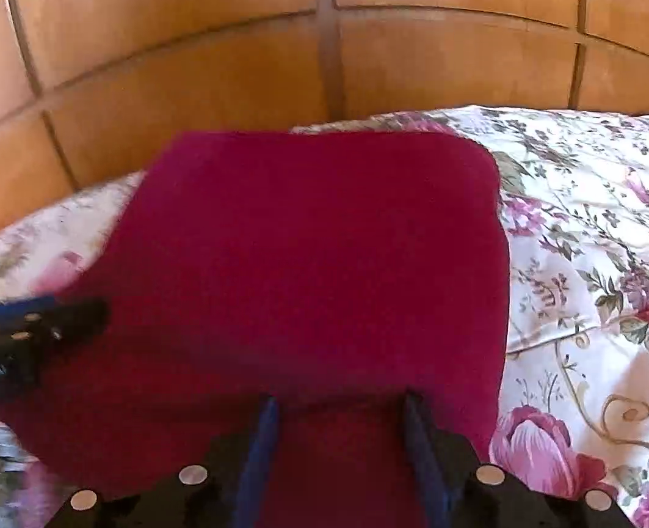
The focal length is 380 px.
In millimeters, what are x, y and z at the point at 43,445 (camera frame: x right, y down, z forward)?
(-133, 78, 121)

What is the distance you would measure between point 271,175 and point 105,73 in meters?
0.347

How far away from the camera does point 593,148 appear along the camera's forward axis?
1.138 ft

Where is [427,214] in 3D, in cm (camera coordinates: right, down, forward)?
(5.3, -2.7, 18.9)

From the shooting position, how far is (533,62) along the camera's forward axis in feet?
1.430

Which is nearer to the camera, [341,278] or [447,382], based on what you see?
[447,382]

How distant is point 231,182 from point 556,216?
248 mm

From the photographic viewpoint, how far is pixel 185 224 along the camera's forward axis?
0.199 metres

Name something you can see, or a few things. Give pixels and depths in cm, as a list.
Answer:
- floral bedspread (642,284): 19.8 cm

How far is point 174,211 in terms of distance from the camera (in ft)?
0.683

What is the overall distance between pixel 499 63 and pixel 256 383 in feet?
1.735

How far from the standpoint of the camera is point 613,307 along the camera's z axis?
0.614 feet

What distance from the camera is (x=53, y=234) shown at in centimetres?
32.3

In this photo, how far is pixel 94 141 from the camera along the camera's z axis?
426mm

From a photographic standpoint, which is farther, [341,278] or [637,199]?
[637,199]

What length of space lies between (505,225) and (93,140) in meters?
0.502

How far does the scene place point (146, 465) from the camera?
114 millimetres

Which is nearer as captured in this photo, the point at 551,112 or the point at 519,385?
the point at 519,385
